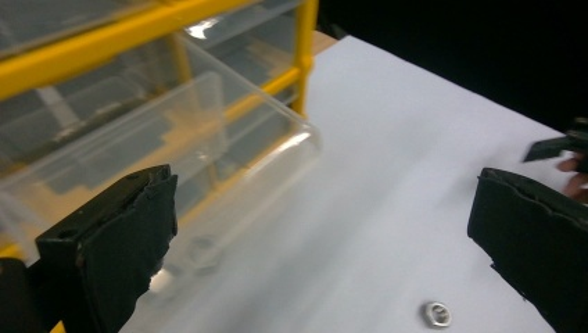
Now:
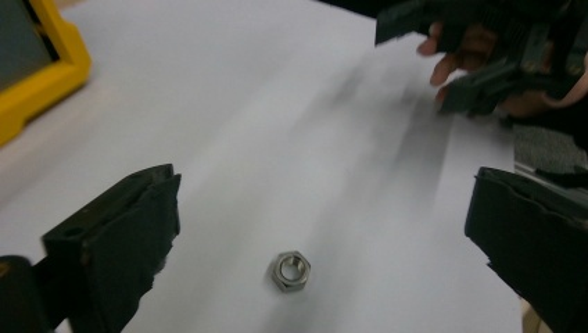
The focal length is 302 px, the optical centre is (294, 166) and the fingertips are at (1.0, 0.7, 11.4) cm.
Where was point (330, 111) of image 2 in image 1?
[466, 196]
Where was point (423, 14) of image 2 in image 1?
[569, 147]
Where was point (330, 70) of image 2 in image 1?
[469, 157]
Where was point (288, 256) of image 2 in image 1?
[436, 305]
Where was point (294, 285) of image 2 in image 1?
[440, 325]
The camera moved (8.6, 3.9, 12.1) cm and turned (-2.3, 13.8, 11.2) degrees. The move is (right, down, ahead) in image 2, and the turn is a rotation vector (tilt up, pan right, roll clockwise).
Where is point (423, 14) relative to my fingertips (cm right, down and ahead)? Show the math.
In image 1: (569, 147)
Lens distortion: small
With the camera's turn undone = (569, 147) rotated by (2.3, -13.8, -11.2) degrees = (451, 100)
Parallax in y = 100 - 14 = 86 px
Pixels from centre = 100 - 166 = -66 px
Depth = (focal length * move down - pixels from centre * move ahead) / parallax = (302 * 3.9 - (-66) * 12.1) / 86 = (1177.8 - (-798.6)) / 86 = 1976.4 / 86 = 23.0 cm
Right of the camera: about 10.0 cm
Down from the camera: about -11.7 cm
Offset = (right, down, depth) - fingertips = (10.0, -11.7, 23.0) - (1.0, 0.7, 11.4) = (9.0, -12.4, 11.6) cm
Between the fingers? no
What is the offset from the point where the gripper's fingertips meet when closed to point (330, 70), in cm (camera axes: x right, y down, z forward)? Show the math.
In image 1: (469, 157)
Lens distortion: small
With the camera's turn undone = (469, 157) rotated by (2.3, -13.8, -11.2) degrees = (378, 122)
Parallax in y = 122 - 70 = 52 px
Pixels from centre = 122 - 166 = -44 px
Depth = (focal length * move down - pixels from centre * move ahead) / parallax = (302 * 3.9 - (-44) * 12.1) / 52 = (1177.8 - (-532.4)) / 52 = 1710.2 / 52 = 32.9 cm
Right of the camera: about 4.0 cm
Down from the camera: about -10.6 cm
Offset = (right, down, depth) - fingertips = (4.0, -10.6, 32.9) - (1.0, 0.7, 11.4) = (3.0, -11.3, 21.5) cm
Between the fingers? no
